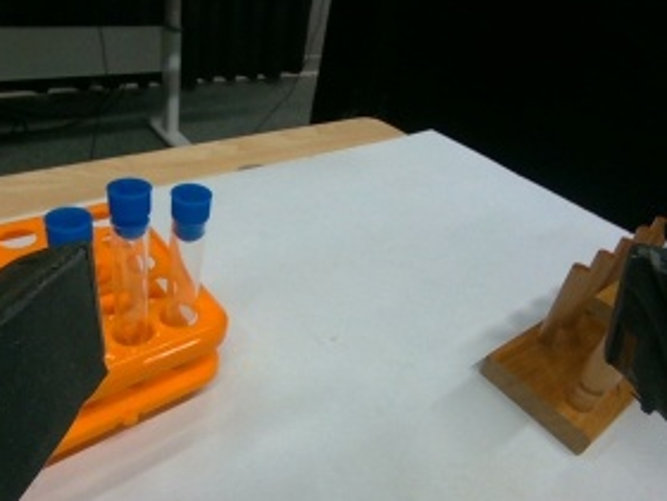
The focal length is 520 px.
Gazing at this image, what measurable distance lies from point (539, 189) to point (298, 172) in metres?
0.26

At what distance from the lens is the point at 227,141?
560mm

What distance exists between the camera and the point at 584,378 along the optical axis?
0.923 ft

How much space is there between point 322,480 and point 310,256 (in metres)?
0.18

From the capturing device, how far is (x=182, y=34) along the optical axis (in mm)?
2171

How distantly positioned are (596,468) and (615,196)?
785 millimetres

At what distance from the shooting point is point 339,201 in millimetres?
457

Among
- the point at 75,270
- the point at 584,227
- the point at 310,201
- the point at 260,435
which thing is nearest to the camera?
the point at 75,270

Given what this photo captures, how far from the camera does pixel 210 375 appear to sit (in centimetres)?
25.3

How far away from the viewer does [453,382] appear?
0.31m

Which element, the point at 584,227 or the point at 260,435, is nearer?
the point at 260,435

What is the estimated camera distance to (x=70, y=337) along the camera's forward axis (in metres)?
0.07

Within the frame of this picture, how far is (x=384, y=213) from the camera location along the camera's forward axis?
1.491 feet

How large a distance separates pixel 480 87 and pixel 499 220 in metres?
0.76

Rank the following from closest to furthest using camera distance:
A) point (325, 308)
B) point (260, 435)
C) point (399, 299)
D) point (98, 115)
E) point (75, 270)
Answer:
point (75, 270) → point (260, 435) → point (325, 308) → point (399, 299) → point (98, 115)

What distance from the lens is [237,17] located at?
228.9 cm

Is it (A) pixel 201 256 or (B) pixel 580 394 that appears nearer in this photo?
(A) pixel 201 256

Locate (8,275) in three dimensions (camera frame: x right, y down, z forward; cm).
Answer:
(-4.5, 0.3, 6.9)

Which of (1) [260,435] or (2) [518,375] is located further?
(2) [518,375]

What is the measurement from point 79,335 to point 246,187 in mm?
378

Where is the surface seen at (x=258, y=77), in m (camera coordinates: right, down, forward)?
(-0.378, -0.867, 2.565)

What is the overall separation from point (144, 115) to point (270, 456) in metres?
1.99

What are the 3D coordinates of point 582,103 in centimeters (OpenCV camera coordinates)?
(45.3, -26.8, 96.2)
